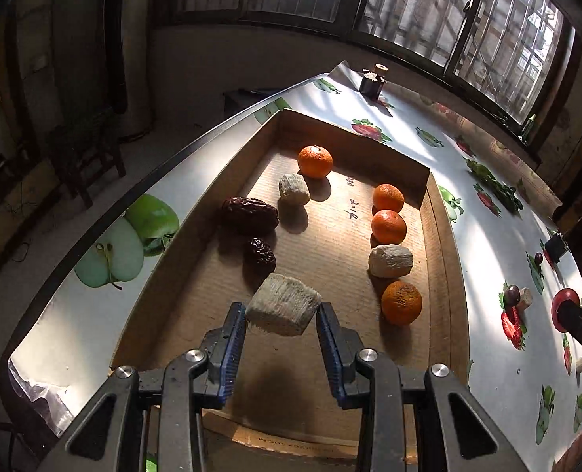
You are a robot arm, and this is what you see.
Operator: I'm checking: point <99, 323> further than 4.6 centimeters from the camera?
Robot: yes
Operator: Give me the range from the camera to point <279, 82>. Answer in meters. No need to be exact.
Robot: 1.21 meters or so.
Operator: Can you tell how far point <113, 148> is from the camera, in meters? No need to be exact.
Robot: Maybe 1.07 meters.
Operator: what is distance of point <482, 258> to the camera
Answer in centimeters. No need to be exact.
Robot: 24 centimeters.
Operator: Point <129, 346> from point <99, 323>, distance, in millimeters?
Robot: approx 44 millimeters
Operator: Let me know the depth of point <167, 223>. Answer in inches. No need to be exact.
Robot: Around 7 inches.
